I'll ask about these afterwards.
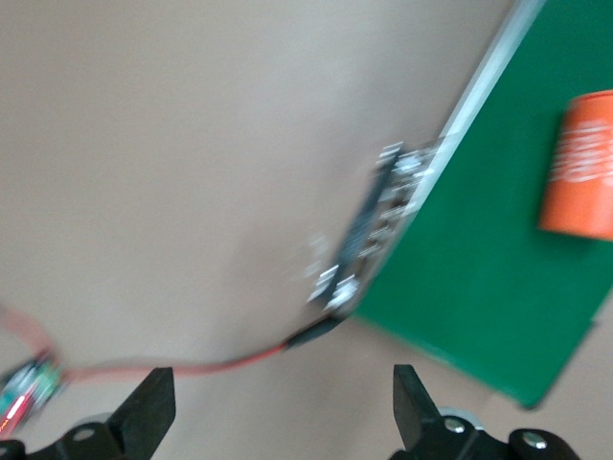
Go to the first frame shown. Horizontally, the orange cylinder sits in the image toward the right.
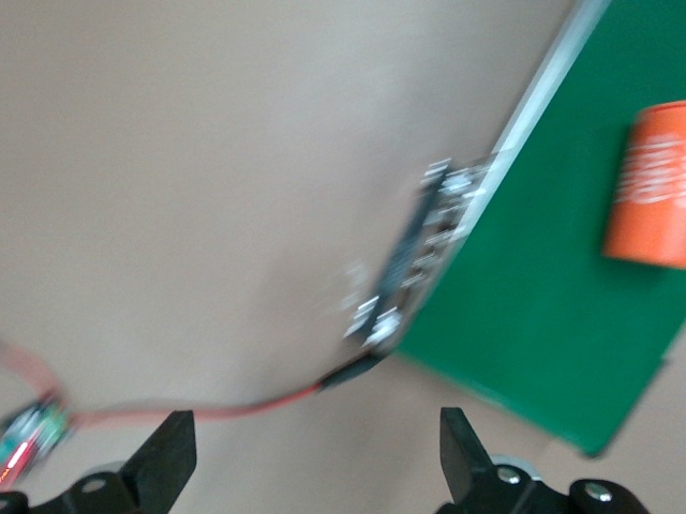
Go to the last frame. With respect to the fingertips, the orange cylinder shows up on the right side of the frame.
